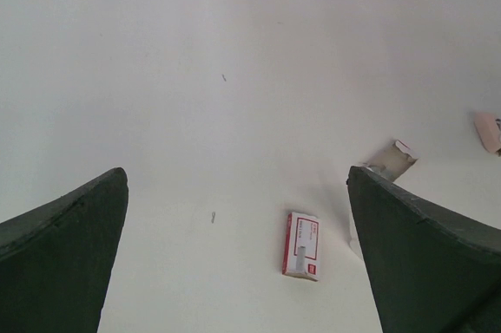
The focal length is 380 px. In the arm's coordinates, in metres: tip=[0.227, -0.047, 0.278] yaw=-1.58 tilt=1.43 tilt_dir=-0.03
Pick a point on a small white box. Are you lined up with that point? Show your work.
Small white box: at (300, 267)
Spot straight below the gripper: (196, 288)
Error right in the image ≈ 0.107 m
Error up in the image ≈ 0.021 m
Image right, in the arm's axes = (cos(yaw), sin(yaw)) = (cos(-1.58), sin(-1.58)) = (-0.009, -1.000)
Image up, in the arm's axes = (-sin(yaw), cos(yaw)) = (1.000, -0.009)
Move = error right × image right + error up × image up = 0.107 × (-0.009, -1.000) + 0.021 × (1.000, -0.009) = (0.020, -0.107) m
Goal = tip + move = (0.227, -0.047) + (0.020, -0.107) = (0.247, -0.154) m
Distance to move = √(0.020² + (-0.107)²) = 0.109 m
Lined up (within 0.02 m)? 0.109 ≥ 0.02, so no
